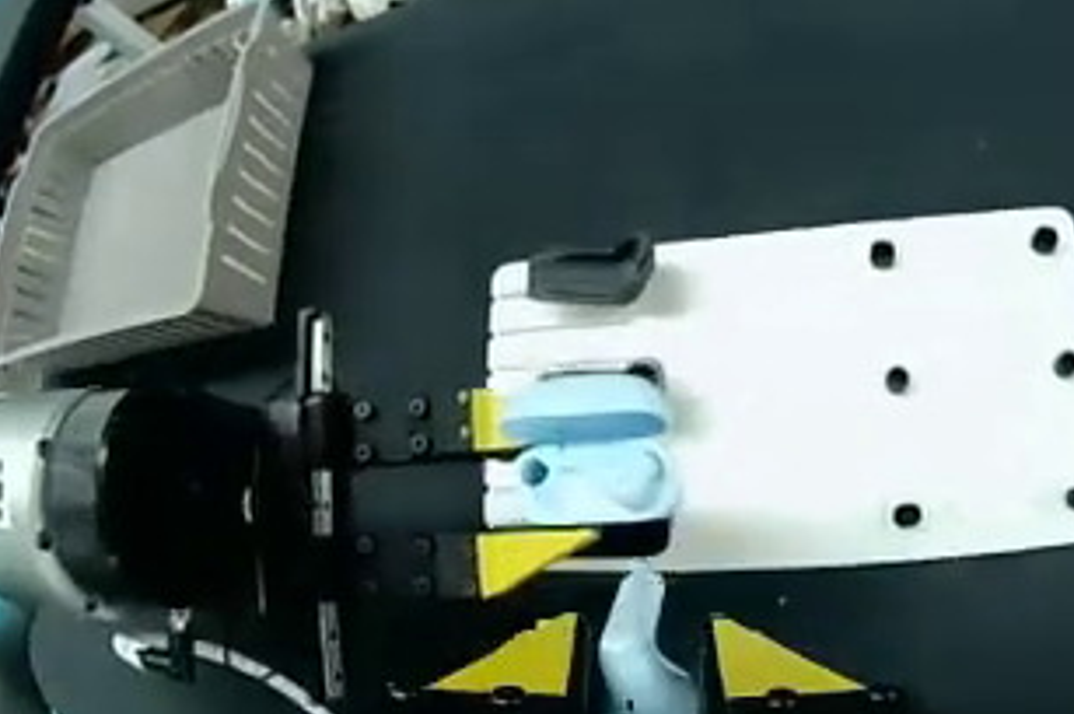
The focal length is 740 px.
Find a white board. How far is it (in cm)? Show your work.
Location: (778, 337)
Endpoints: (782, 231), (816, 565)
Size in pixels = sqrt((816 - 782)^2 + (565 - 231)^2) = 336 px
True size ≈ 15.7 cm
Depth = focal length * true size / size in pixels = 740 * 15.7 / 336 = 34.6 cm
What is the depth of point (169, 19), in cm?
128.8
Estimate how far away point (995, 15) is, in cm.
36.0
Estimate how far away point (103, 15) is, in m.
1.060
